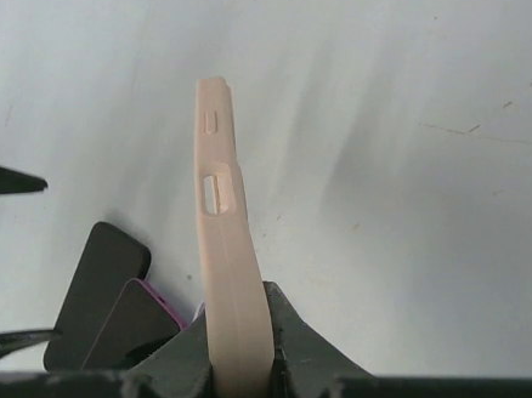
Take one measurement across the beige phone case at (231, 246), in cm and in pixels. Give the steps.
Physical span: about 1.2 cm
Edge pixels: (199, 250), (252, 244)
Apparent span = sqrt((252 - 199)^2 + (250 - 244)^2) = 53 px
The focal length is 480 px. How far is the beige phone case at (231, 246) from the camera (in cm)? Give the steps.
Distance from the camera = focal length * physical span / apparent span = 480 * 1.2 / 53 = 10.9 cm
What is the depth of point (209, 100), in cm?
16.1
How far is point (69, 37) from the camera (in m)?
0.49
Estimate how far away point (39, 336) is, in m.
0.27
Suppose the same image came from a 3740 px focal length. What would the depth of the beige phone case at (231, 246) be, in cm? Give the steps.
Distance from the camera = focal length * physical span / apparent span = 3740 * 1.2 / 53 = 84.7 cm
